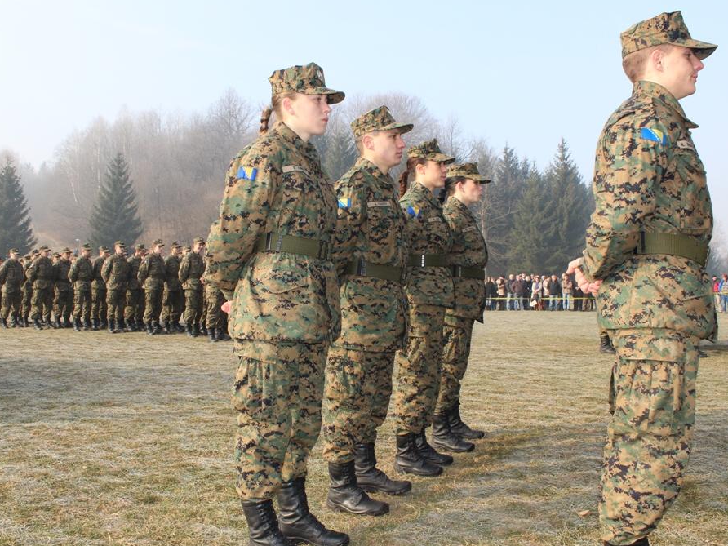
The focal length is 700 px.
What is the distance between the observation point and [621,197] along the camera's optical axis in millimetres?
2953

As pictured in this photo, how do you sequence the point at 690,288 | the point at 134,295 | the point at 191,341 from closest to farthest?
the point at 690,288 < the point at 191,341 < the point at 134,295

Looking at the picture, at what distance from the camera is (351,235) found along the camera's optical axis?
4.21m

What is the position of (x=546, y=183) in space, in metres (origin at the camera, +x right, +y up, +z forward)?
(14.70, 7.24, 56.48)

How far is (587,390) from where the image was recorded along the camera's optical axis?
835 centimetres

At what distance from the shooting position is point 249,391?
10.8 feet

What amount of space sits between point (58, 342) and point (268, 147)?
11639mm

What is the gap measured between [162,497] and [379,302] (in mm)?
1742

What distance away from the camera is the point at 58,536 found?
3.53 m

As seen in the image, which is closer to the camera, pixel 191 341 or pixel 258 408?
pixel 258 408

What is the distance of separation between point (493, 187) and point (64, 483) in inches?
2161

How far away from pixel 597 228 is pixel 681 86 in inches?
30.7

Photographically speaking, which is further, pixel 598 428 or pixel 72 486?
pixel 598 428

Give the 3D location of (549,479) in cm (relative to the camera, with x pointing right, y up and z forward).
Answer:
(123, -137, 466)

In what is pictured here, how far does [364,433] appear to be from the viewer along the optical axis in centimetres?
423

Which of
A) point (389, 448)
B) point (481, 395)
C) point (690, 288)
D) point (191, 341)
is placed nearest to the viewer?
point (690, 288)

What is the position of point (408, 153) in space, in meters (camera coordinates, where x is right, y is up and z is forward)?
(0.36, 0.98, 5.73)

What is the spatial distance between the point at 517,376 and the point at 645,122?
6924 millimetres

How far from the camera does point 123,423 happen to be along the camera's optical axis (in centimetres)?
615

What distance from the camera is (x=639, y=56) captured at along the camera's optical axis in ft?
10.5

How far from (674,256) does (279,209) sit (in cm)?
179

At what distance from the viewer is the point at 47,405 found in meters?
6.93
